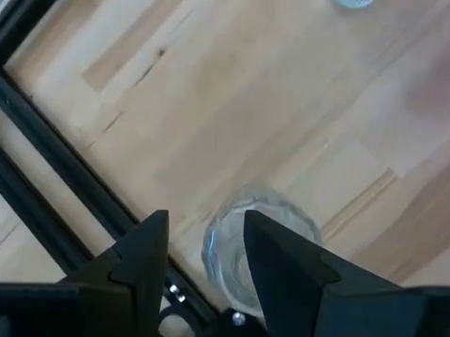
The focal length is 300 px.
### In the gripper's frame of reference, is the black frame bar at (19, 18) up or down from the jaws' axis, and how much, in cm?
Up by 9.4 cm

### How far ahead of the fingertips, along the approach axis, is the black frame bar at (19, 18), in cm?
21.8 cm

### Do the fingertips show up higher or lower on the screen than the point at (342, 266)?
Higher

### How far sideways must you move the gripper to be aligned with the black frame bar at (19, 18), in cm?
Left by 16.5 cm

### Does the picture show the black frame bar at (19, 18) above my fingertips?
Yes

